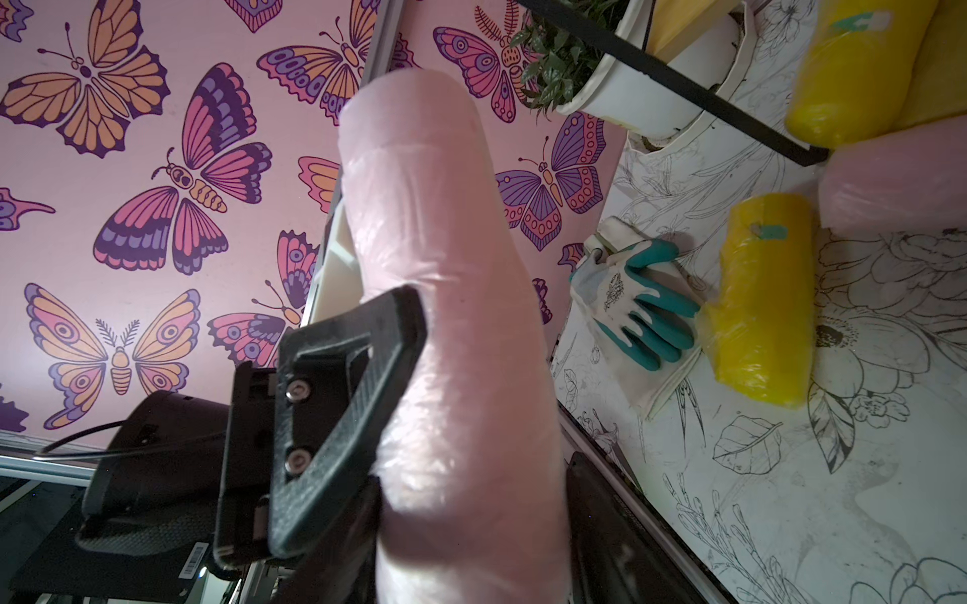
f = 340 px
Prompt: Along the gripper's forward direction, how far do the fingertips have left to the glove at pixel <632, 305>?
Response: approximately 10.6 in

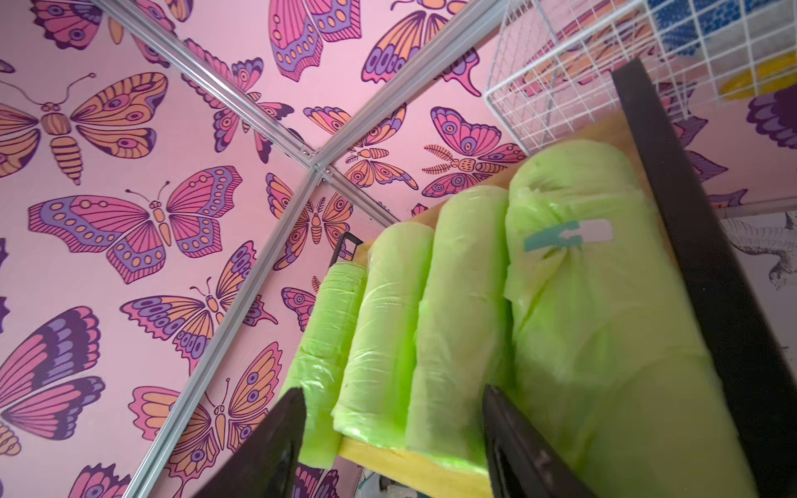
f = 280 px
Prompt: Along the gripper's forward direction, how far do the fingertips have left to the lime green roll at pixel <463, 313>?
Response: approximately 1.1 in

